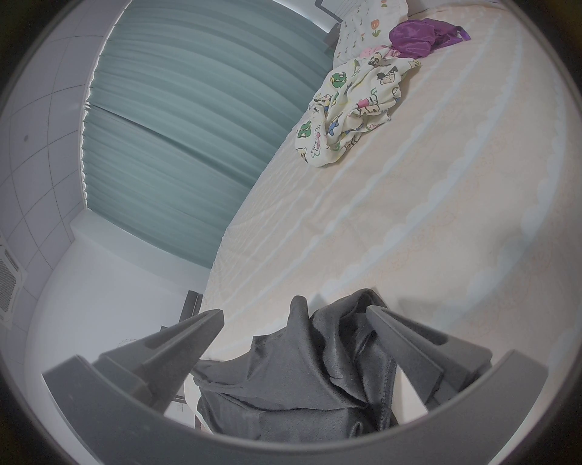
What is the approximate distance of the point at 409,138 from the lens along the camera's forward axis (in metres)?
0.146

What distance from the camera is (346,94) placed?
8.56 inches

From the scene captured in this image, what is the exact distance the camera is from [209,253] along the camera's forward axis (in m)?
2.172

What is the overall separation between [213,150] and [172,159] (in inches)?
18.55

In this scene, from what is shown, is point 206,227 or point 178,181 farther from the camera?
point 206,227

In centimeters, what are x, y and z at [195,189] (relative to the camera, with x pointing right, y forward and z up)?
(-104.0, 152.6, 46.8)

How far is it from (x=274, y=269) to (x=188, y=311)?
7.672 ft

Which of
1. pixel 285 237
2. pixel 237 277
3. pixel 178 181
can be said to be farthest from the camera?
pixel 178 181

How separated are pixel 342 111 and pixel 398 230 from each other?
0.800 feet

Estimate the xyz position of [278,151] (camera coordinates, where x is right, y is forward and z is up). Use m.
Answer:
(-0.086, 0.999, 0.552)

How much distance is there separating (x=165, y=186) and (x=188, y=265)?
4.398ft

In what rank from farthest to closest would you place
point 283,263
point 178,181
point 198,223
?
1. point 198,223
2. point 178,181
3. point 283,263

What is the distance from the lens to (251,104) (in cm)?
109.9

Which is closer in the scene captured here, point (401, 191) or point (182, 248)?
point (401, 191)

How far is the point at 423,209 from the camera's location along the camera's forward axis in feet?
0.365

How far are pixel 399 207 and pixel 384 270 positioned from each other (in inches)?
2.50

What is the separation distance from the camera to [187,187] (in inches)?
58.86

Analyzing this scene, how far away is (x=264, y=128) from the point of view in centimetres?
124.8

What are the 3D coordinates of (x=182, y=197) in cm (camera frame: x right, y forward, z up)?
(-122.8, 155.1, 40.4)

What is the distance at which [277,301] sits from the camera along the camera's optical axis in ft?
0.781

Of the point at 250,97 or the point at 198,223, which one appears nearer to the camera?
the point at 250,97

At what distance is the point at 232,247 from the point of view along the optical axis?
0.772m

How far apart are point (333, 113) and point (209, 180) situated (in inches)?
62.95
